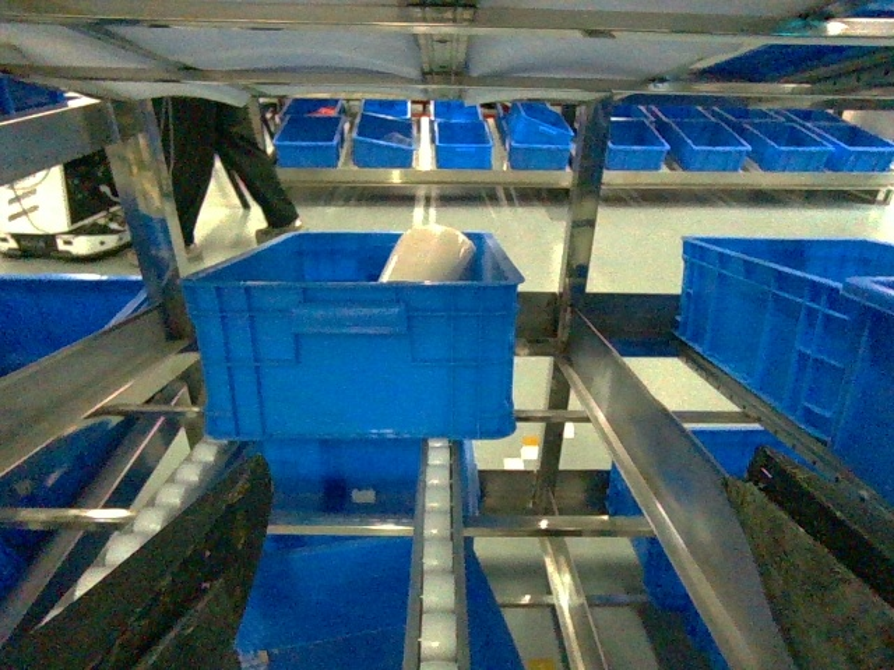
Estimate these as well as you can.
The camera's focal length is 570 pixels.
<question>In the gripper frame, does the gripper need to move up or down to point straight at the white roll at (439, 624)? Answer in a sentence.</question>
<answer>To aim directly at the white roll at (439, 624), the end effector must shift, in its own frame, down.</answer>
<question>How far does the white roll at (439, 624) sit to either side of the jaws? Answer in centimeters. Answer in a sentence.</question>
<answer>Seen from the wrist camera, the white roll at (439, 624) is offset from the fingertips by 2.0 centimeters to the left.</answer>
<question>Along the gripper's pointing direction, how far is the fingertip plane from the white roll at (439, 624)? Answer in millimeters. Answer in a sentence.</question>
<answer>Moving straight along its axis, the tool tip reaches the level of the white roll at (439, 624) after 152 millimeters.</answer>
